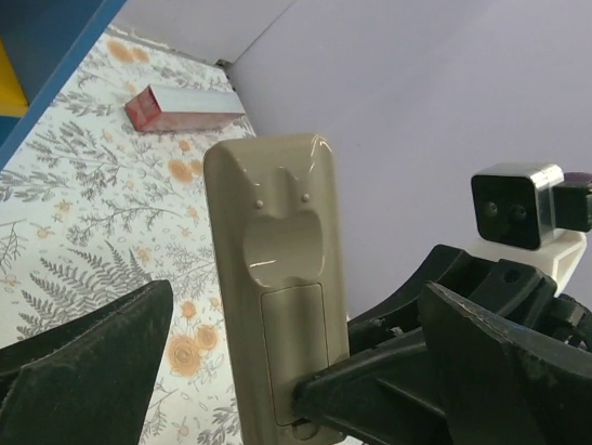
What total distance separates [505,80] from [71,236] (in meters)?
0.639

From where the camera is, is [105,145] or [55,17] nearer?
[55,17]

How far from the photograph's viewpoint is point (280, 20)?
84.4 cm

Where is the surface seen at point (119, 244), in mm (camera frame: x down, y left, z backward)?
(24, 193, -465)

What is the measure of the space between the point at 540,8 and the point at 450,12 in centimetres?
12.9

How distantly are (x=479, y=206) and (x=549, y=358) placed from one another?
174 millimetres

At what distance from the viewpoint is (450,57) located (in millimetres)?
694

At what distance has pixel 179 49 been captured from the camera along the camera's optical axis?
78.9 centimetres

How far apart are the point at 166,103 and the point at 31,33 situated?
0.284m

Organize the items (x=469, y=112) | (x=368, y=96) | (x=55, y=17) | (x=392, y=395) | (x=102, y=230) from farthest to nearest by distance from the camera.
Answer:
(x=368, y=96) → (x=469, y=112) → (x=102, y=230) → (x=55, y=17) → (x=392, y=395)

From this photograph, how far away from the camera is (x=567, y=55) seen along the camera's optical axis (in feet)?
2.013

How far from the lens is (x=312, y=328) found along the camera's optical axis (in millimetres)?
160

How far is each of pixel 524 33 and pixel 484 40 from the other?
5.6cm

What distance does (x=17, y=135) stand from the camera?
1.017 ft

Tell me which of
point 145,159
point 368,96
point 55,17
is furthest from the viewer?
point 368,96

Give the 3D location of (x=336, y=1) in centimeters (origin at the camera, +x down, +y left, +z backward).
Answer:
(-40.1, -7.3, -78.4)

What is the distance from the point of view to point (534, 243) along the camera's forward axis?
0.216 m

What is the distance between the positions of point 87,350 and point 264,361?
0.078m

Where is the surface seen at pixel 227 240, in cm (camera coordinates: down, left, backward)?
(0.7, 2.4, -15.2)

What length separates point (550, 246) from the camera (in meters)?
0.212

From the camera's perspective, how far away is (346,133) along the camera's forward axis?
2.601 feet

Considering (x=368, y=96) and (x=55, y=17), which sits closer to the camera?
(x=55, y=17)

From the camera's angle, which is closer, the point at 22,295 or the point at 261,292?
the point at 261,292
